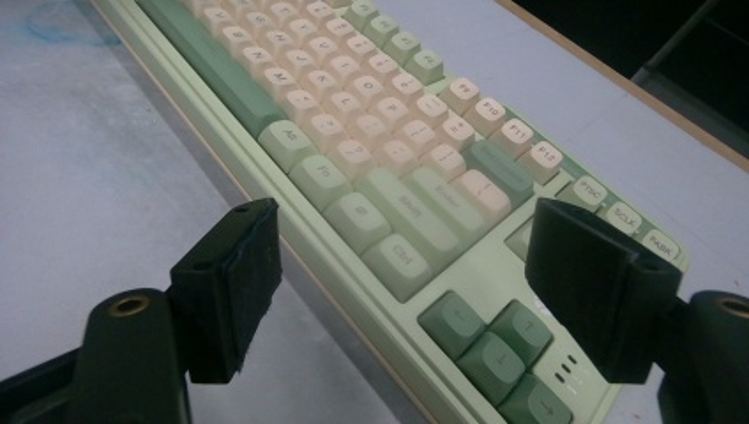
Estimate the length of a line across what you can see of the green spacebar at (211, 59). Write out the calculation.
True size ≈ 1.7 cm
Opposite edges: (198, 71), (223, 48)
Size in pixels = √((223 − 198)² + (71 − 48)²) = 34 px
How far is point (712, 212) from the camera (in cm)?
28.2
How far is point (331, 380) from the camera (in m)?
0.135
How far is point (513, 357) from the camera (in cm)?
12.8
